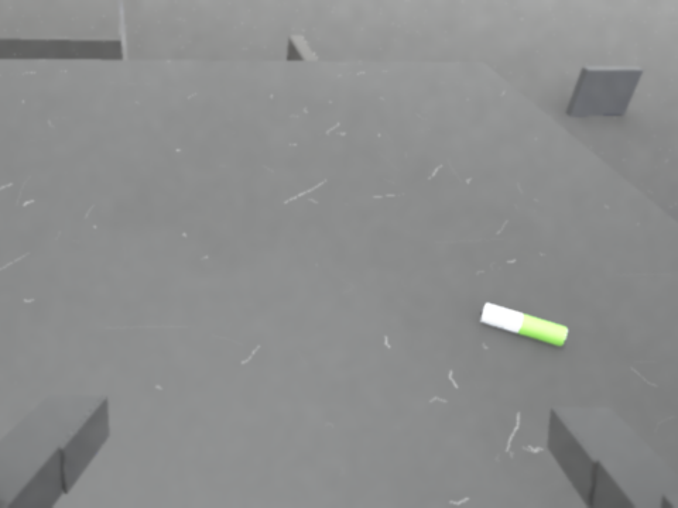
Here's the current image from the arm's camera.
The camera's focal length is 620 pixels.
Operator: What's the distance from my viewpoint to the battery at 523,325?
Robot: 13 inches.
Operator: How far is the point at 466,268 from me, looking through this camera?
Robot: 15 inches.
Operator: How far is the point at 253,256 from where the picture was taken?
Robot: 14 inches.
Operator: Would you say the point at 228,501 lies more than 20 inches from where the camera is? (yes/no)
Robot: No.
